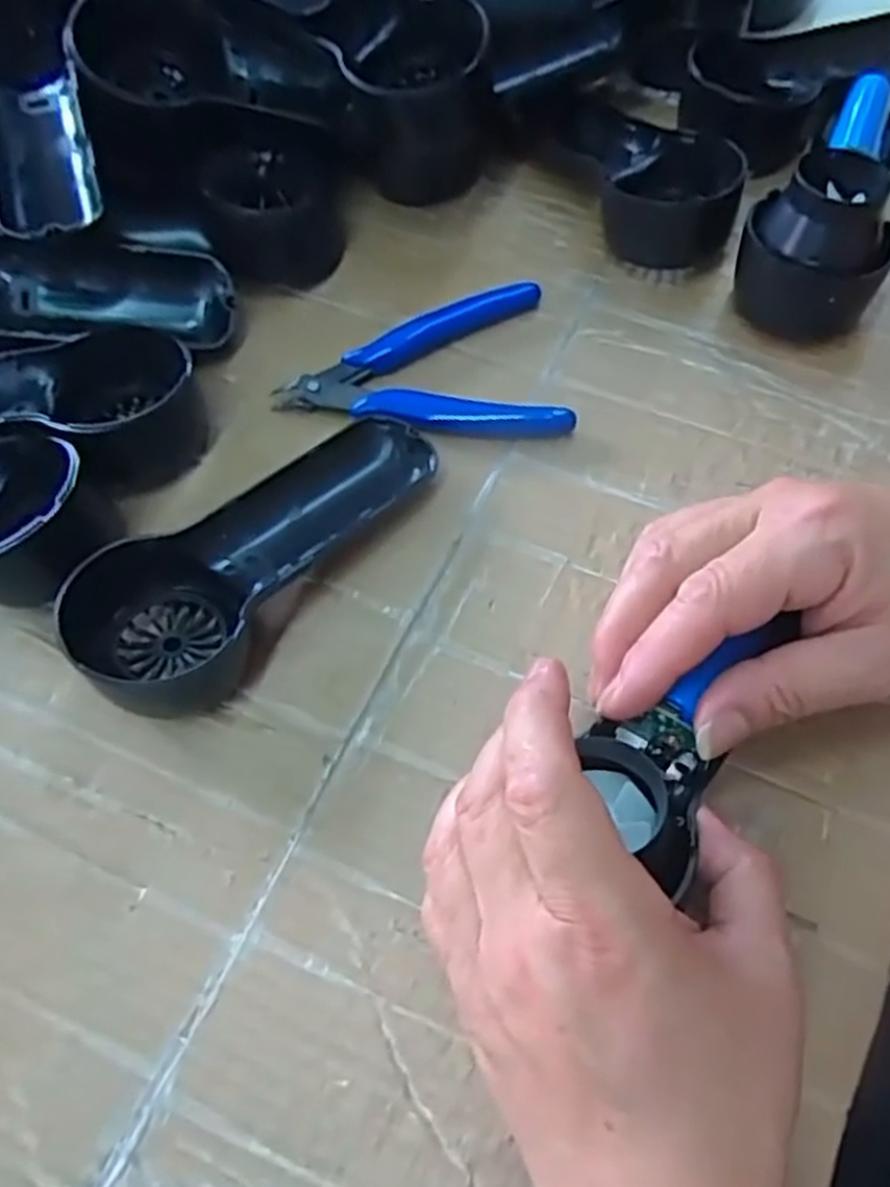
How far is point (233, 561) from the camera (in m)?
0.291
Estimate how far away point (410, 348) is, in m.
0.348
